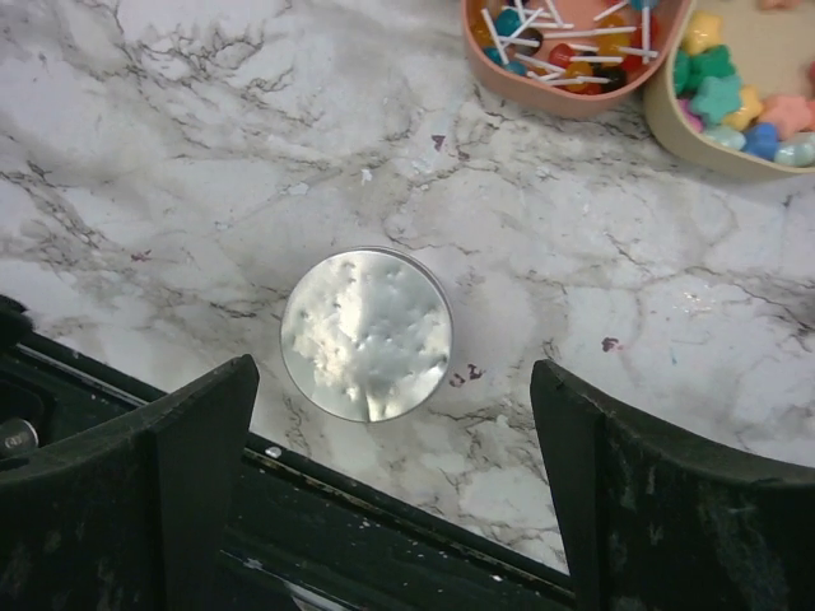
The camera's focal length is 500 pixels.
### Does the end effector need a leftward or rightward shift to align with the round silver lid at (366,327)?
left

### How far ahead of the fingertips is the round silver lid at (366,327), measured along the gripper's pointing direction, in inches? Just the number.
2.5

